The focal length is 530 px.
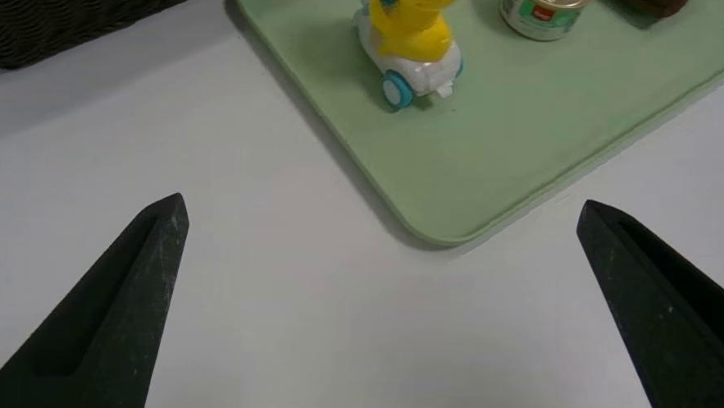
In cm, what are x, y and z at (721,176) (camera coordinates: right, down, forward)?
(25.5, -1.9, 38.2)

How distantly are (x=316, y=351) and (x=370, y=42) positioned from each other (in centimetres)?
20.7

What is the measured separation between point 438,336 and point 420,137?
0.136 metres

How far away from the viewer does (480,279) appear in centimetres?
32.7

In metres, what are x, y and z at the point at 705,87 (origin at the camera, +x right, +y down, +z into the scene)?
(0.259, -0.087, 0.409)

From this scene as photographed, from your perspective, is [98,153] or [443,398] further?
[98,153]

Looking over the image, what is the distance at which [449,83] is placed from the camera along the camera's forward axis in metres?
0.367

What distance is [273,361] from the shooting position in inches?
11.42

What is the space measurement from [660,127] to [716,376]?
0.367 meters

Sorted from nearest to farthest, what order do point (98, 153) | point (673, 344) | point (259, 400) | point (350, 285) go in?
point (673, 344) → point (259, 400) → point (350, 285) → point (98, 153)

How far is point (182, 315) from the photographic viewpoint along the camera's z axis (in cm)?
29.6

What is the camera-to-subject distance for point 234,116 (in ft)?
1.185

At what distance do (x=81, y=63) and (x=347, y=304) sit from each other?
0.252 m

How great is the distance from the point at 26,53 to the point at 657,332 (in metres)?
0.395

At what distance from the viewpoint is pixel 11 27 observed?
31.8cm

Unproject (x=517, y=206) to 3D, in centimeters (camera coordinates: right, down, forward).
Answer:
(10.0, 0.2, 34.3)

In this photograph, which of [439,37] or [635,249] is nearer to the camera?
[635,249]

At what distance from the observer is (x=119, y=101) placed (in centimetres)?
35.7

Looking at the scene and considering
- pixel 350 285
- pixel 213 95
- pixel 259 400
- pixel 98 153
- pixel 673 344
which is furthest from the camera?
pixel 213 95

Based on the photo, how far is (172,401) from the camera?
0.899 ft

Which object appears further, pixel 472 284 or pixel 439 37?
pixel 439 37

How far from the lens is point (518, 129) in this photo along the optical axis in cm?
37.9

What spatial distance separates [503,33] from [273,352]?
0.296 m
